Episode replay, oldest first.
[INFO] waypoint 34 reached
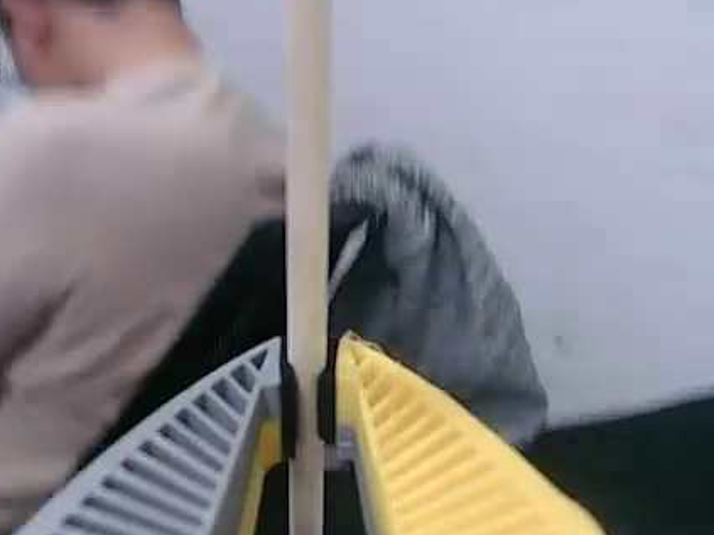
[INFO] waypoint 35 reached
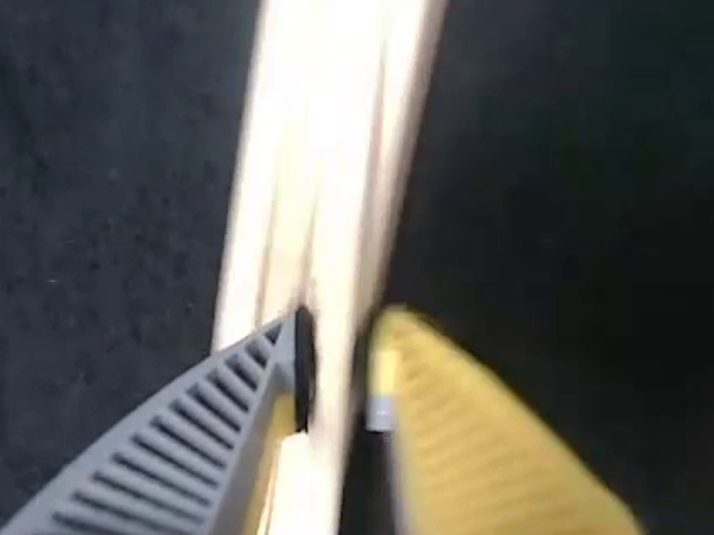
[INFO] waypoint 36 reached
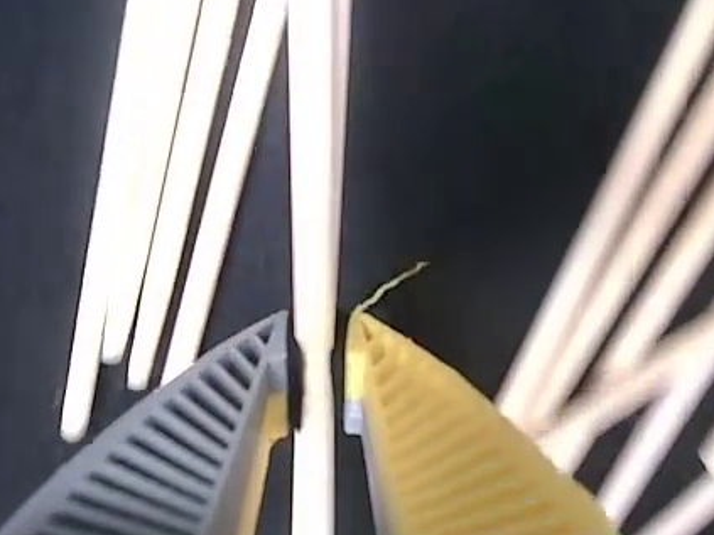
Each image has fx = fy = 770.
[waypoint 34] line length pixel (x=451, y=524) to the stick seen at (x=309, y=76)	0.06 meters
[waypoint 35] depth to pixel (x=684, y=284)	0.12 meters
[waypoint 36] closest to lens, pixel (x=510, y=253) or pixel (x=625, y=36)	Pixel (x=625, y=36)
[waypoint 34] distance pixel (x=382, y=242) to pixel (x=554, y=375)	0.53 meters
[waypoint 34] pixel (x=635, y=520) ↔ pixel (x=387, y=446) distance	0.48 meters
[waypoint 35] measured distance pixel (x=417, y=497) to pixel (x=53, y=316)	0.07 meters
